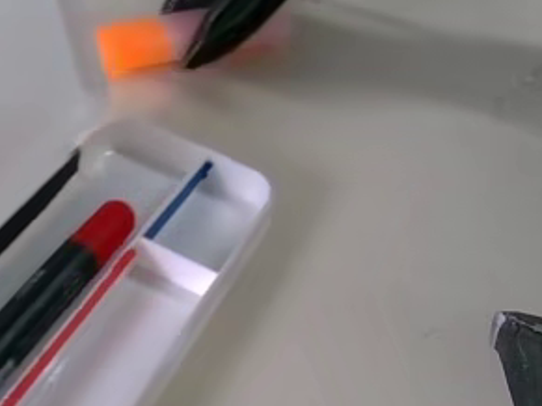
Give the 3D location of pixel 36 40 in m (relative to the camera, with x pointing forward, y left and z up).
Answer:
(0.289, 0.092, 0.065)

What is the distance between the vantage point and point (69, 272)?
26.8cm

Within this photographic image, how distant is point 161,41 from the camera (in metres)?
0.375

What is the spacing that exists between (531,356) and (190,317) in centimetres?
18.7

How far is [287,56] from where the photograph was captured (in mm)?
416

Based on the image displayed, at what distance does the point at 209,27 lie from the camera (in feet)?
1.243

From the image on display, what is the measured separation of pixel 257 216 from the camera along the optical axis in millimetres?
311

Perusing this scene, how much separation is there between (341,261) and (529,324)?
0.732 feet

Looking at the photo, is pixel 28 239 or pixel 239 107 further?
pixel 239 107

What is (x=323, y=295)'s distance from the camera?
1.002ft

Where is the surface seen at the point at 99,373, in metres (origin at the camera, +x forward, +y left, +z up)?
(0.255, 0.061, -0.061)

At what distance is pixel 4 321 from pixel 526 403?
197 millimetres

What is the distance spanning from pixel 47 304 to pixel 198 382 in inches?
2.43

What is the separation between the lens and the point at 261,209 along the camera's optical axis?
12.34 inches

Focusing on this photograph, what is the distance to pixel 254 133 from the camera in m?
0.367

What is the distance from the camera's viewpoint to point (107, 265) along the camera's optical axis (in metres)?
0.282

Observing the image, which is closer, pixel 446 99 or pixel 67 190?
pixel 67 190

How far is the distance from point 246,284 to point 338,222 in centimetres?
5.8

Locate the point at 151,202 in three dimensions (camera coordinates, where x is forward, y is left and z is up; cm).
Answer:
(32.0, 5.2, 0.0)

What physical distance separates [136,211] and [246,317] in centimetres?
6.8

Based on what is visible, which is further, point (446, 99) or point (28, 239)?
point (446, 99)
